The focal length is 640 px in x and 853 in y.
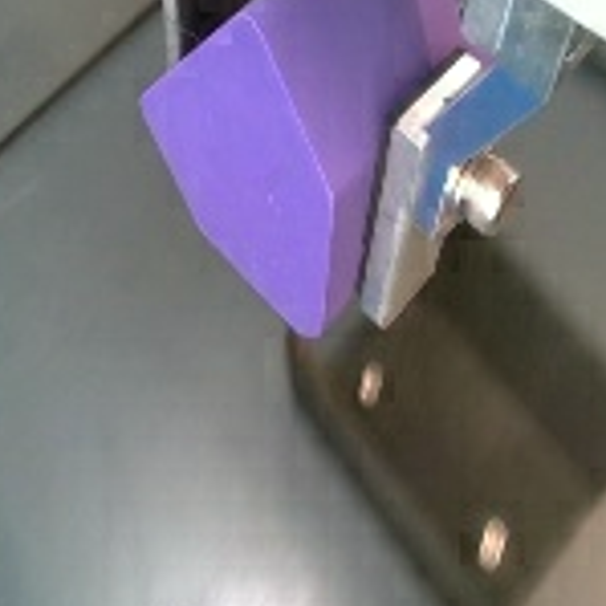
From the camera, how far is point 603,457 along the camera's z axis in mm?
289

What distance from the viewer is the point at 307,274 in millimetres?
134

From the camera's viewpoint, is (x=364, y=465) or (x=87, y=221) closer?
(x=364, y=465)

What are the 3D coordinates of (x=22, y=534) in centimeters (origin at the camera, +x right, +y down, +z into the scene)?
(-14.0, 8.7, 30.6)

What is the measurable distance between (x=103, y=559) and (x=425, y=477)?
15.6 centimetres

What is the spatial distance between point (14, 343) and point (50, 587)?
0.334 ft

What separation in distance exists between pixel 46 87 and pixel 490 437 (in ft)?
0.954

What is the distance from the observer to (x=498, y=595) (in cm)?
28.2

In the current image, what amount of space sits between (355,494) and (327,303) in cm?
18.6

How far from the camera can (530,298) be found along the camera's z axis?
296mm

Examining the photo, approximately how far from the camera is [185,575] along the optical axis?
0.977 feet

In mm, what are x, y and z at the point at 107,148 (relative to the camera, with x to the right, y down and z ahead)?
(-117, -69, 373)

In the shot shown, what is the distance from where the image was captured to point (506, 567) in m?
0.286

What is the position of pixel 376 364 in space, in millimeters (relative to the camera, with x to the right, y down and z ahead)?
(36, 23, 318)

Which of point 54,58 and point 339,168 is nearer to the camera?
point 339,168

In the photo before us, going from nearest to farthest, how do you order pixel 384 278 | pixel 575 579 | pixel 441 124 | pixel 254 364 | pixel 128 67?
pixel 441 124 < pixel 384 278 < pixel 575 579 < pixel 254 364 < pixel 128 67

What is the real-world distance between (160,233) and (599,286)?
0.760ft

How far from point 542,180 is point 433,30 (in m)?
0.250

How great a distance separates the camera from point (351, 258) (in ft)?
0.434

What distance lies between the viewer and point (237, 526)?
304mm

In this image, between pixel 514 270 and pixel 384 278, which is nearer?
pixel 384 278

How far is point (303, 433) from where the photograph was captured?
31.6 centimetres

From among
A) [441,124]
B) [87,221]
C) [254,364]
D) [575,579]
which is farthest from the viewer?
[87,221]
